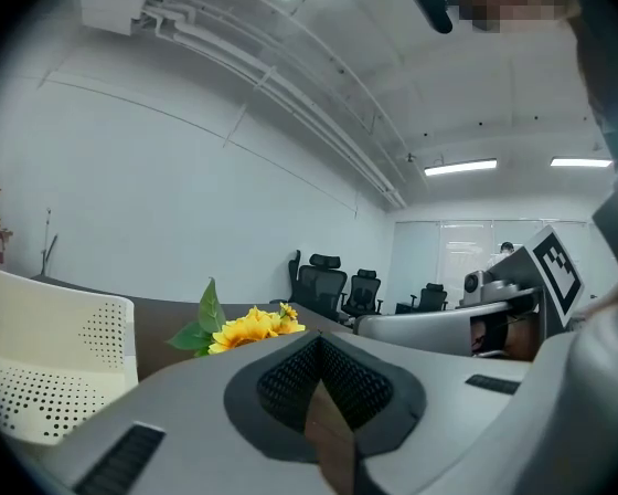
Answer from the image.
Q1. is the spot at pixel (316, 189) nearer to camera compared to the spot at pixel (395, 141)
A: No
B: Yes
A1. B

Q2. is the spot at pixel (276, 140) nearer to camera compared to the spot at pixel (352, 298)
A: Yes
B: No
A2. A

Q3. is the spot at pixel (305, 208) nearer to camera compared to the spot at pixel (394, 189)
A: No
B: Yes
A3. B

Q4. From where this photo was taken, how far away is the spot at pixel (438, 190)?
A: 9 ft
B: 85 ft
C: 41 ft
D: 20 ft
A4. A

